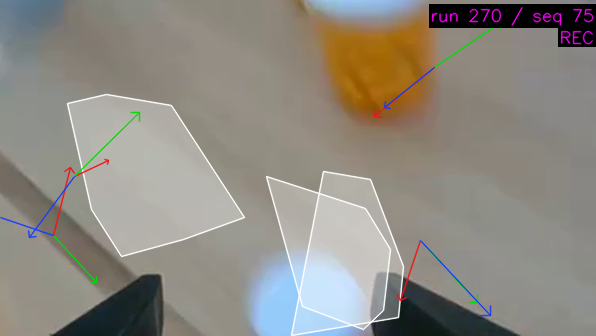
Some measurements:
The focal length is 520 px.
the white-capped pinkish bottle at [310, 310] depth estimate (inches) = 5.0
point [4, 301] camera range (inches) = 10.4
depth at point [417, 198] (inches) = 7.7
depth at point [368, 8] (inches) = 6.2
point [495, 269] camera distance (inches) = 7.0
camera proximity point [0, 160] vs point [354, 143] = point [354, 143]
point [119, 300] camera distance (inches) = 3.4
